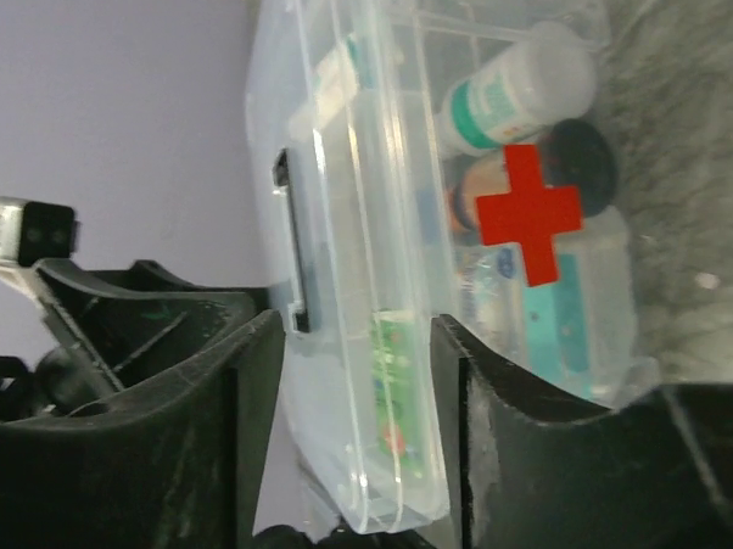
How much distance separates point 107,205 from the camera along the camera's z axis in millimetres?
676

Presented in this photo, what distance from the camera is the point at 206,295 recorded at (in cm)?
26.0

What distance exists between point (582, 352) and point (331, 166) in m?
0.13

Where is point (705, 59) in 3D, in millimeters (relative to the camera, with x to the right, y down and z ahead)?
(133, -84, 181)

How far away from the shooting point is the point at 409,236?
0.479 ft

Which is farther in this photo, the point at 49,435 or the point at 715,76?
the point at 715,76

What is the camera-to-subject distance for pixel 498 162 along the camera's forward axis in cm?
18.9

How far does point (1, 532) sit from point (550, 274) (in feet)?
0.62

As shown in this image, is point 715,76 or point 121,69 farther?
point 121,69

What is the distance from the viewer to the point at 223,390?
0.09m

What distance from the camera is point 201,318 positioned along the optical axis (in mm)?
256

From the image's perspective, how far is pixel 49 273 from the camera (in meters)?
0.26

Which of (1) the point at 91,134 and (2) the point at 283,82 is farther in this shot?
(1) the point at 91,134

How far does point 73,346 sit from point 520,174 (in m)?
0.24

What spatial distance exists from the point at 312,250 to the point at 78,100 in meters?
0.64

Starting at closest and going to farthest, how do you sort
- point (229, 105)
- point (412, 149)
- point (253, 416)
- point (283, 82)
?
point (253, 416)
point (412, 149)
point (283, 82)
point (229, 105)

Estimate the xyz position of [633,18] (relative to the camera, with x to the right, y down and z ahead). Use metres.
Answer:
(0.117, -0.112, 0.204)

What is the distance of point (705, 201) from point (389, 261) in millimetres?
135

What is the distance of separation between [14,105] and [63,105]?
57mm

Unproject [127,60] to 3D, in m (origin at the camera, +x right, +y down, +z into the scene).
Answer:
(-0.353, -0.316, 0.700)

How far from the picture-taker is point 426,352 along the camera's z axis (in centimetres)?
10.7

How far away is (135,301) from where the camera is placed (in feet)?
0.85

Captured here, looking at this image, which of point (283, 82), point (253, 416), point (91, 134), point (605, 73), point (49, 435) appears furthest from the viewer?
point (91, 134)
